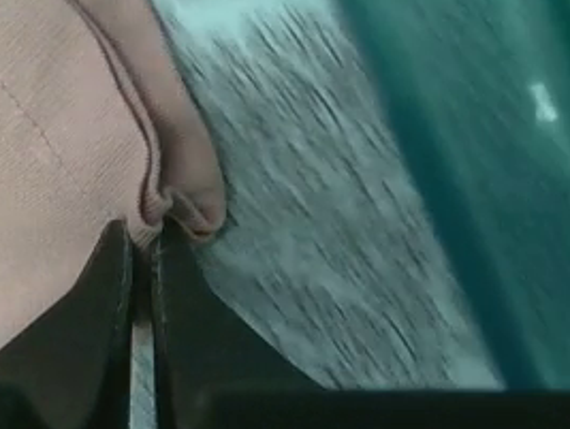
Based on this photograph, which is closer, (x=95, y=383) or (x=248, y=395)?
(x=248, y=395)

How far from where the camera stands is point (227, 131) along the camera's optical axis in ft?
0.485

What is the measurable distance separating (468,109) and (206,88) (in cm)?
4.4

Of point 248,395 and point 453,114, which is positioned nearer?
point 248,395

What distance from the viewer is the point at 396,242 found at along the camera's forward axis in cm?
15.4

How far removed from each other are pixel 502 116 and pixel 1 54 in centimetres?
8.6

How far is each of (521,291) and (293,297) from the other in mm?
40

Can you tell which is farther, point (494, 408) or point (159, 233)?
point (159, 233)

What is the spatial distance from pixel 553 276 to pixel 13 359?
10.1 centimetres

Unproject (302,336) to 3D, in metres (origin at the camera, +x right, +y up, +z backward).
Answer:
(0.003, -0.022, -0.161)

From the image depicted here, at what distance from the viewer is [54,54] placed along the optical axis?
5.53 inches

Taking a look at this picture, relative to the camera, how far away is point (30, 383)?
0.078m

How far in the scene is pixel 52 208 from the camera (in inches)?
5.85

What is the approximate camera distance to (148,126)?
0.143m

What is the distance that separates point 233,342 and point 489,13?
0.076 meters

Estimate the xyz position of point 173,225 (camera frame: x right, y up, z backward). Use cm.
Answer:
(-1.9, -0.2, -14.3)

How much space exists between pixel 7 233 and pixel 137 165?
29 mm

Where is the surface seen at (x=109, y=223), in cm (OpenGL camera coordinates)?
(-3.0, -0.2, -14.3)

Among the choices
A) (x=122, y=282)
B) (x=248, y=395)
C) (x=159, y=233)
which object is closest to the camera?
(x=248, y=395)

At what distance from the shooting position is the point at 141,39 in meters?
0.141

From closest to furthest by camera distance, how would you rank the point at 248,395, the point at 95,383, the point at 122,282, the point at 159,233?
1. the point at 248,395
2. the point at 95,383
3. the point at 122,282
4. the point at 159,233

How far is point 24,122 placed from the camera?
0.144 m

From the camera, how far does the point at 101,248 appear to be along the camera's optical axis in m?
0.127
